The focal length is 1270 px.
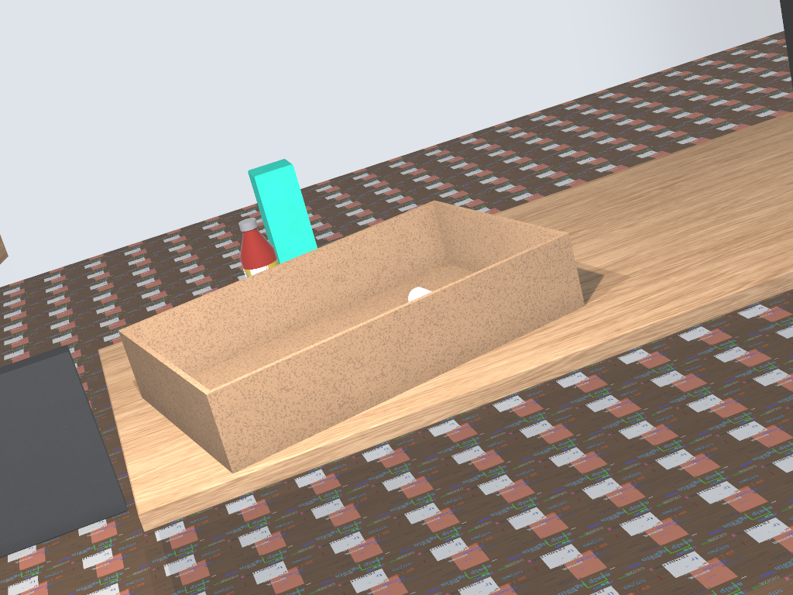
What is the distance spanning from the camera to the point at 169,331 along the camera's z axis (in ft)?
6.67

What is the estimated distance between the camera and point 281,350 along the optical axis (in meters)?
2.07

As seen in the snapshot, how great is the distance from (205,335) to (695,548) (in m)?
1.26

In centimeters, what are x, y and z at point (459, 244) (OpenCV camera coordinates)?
(10.9, -9.2, 219.5)

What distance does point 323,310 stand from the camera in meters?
2.16

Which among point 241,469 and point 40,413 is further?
point 40,413

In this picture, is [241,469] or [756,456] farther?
[756,456]

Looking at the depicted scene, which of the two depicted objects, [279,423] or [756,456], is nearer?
[279,423]

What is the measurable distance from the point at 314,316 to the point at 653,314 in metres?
0.60

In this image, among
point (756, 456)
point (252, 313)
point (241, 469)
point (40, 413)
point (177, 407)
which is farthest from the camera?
point (40, 413)

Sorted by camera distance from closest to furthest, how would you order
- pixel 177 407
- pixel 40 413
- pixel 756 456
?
1. pixel 177 407
2. pixel 756 456
3. pixel 40 413

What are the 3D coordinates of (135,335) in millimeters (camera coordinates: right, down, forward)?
(-413, 59, 2008)

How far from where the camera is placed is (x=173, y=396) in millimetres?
1837

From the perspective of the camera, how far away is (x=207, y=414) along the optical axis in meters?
1.69

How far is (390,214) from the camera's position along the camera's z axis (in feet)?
18.75

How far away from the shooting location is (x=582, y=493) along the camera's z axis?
306.4 cm

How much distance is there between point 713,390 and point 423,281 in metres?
1.45

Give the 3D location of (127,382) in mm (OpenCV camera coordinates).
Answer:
(-451, 142, 2124)

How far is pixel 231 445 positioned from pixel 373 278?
1.914 feet

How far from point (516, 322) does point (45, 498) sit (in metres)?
2.07

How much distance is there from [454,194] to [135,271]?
152.5cm

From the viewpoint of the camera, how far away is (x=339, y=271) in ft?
7.09

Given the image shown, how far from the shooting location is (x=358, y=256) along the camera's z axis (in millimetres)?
2173
